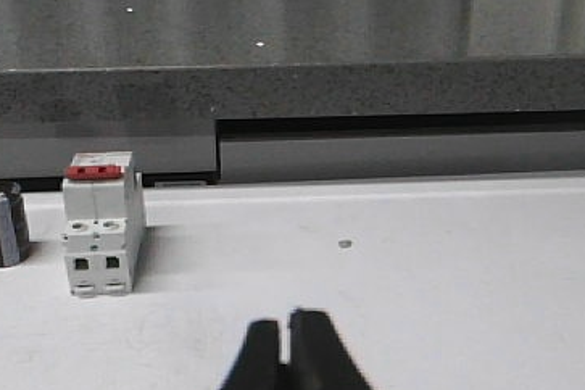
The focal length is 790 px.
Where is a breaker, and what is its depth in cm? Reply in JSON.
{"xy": [105, 219], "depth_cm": 45.1}
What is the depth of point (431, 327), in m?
0.425
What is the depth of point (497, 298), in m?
0.447
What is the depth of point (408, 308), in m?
0.441
